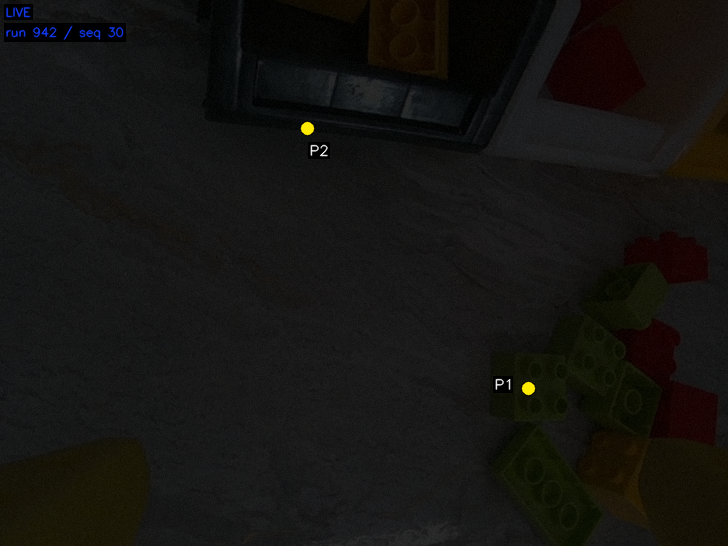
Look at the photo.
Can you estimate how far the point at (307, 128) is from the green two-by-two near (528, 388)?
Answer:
About 15 centimetres.
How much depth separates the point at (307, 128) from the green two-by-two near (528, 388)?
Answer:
About 3 centimetres.
